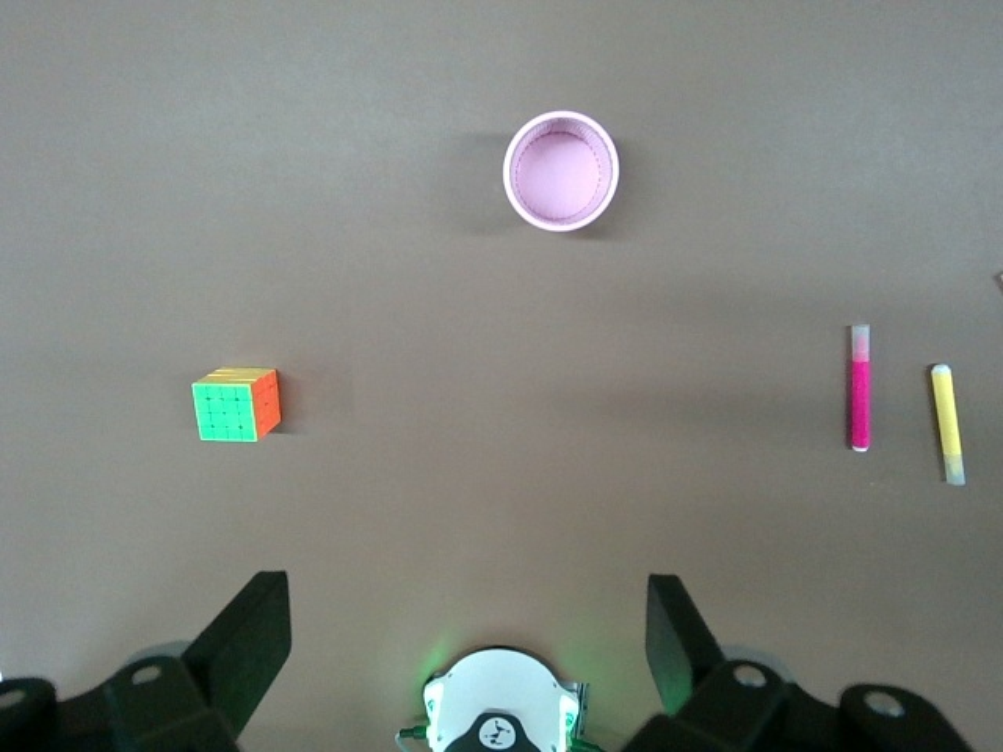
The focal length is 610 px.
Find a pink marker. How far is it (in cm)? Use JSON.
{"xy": [861, 406], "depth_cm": 59.9}
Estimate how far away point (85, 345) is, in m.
0.638
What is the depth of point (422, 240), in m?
0.585
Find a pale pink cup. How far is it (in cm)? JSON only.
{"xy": [558, 171], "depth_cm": 55.0}
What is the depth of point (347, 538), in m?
0.686
